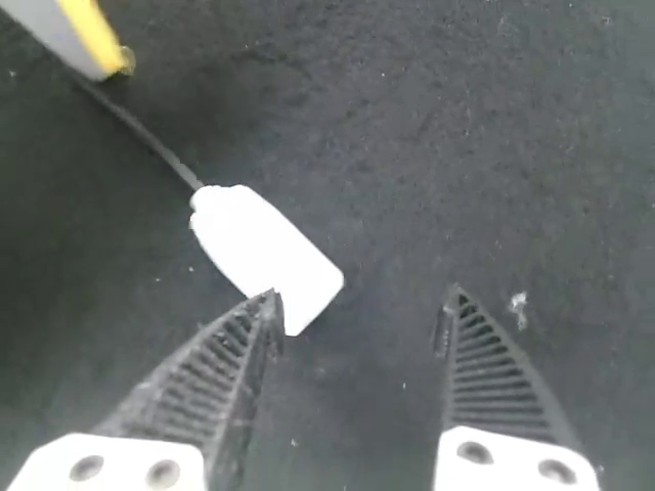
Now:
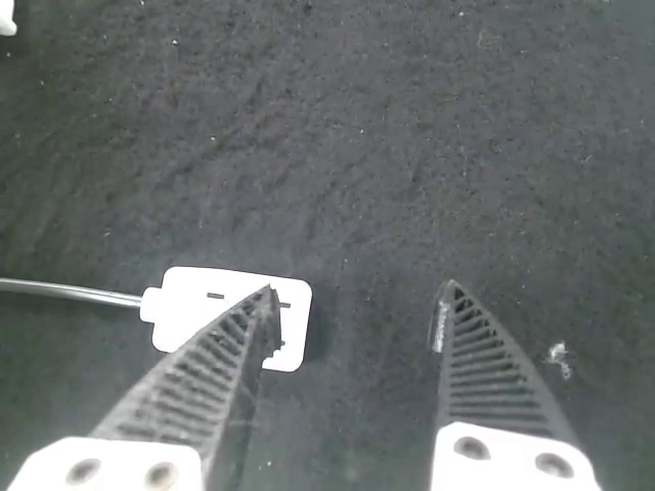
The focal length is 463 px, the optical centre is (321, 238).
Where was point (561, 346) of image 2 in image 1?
[522, 296]
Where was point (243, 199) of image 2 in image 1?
[263, 106]
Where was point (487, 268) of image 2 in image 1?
[470, 219]
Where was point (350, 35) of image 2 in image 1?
out of view
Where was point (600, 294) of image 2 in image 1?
[560, 263]
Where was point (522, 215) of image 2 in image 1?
[507, 182]
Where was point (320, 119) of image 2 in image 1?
[348, 54]
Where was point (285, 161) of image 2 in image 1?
[308, 82]
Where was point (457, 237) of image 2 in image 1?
[449, 187]
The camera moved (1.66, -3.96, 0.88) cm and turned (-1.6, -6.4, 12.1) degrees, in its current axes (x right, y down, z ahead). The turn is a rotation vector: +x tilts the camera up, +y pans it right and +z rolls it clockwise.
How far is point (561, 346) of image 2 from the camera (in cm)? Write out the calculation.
In image 1: (522, 296)
Lens distortion: small
Corrected for the turn = (522, 296) rotated by (1.6, 6.4, -12.1) degrees = (593, 235)
Shift in y = 235 − 346 = -111 px
Pixels from centre = 235 − 238 = -3 px
Depth = (focal length × move down − pixels from centre × move ahead) ÷ shift = (463 × (-3.96) − (-3) × 0.88) ÷ (-111) = (-1833.48 − (-2.64)) ÷ (-111) = -1830.84 ÷ (-111) = 16.5 cm
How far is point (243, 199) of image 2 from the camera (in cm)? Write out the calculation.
In image 1: (263, 106)
Lens distortion: small
Corrected for the turn = (263, 106) rotated by (1.6, 6.4, -12.1) degrees = (287, 103)
Shift in y = 103 − 199 = -96 px
Pixels from centre = 103 − 238 = -135 px
Depth = (focal length × move down − pixels from centre × move ahead) ÷ shift = (463 × (-3.96) − (-135) × 0.88) ÷ (-96) = (-1833.48 − (-118.8)) ÷ (-96) = -1714.68 ÷ (-96) = 17.9 cm
